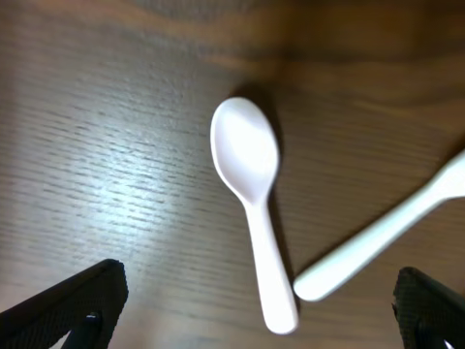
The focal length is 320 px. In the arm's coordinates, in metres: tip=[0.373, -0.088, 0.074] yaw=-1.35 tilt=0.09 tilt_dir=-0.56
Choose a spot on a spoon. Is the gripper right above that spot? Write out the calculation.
Spoon: pixel (244, 144)
Going straight down, the gripper lands at: (249, 186)
Error right in the picture ≈ -0.002 m
Error up in the picture ≈ 0.023 m
Picture right, in the arm's axes = (cos(yaw), sin(yaw)) = (cos(-1.35), sin(-1.35)) = (0.219, -0.976)
Picture up, in the arm's axes = (-sin(yaw), cos(yaw)) = (0.976, 0.219)
Move = error right · picture right + error up · picture up = -0.002 · (0.219, -0.976) + 0.023 · (0.976, 0.219) = (0.022, 0.007) m
Target = tip + move = (0.373, -0.088) + (0.022, 0.007) = (0.395, -0.081) m
Distance to move = √(0.022² + 0.007²) = 0.023 m
Lined up (within 0.02 m)? 0.023 ≥ 0.02, so no
